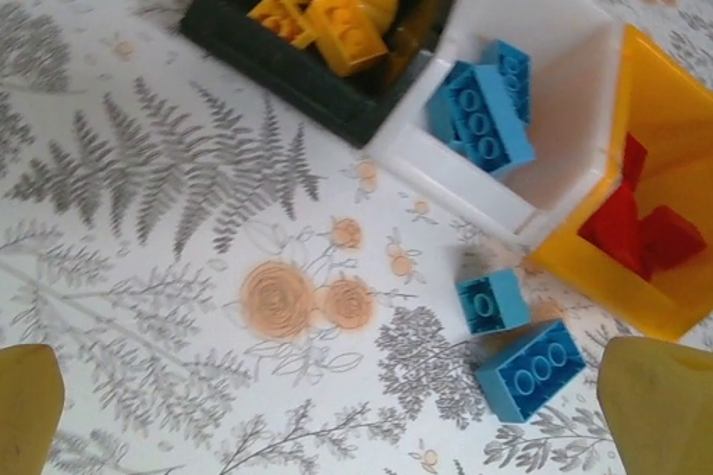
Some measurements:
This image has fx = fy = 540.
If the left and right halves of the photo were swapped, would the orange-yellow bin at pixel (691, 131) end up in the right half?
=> no
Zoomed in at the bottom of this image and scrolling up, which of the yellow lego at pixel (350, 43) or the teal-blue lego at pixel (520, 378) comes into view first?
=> the teal-blue lego
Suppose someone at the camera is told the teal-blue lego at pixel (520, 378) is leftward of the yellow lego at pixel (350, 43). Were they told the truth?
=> no
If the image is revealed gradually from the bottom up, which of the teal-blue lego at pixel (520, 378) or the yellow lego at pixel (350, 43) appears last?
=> the yellow lego
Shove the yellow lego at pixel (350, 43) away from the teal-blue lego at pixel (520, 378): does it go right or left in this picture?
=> left
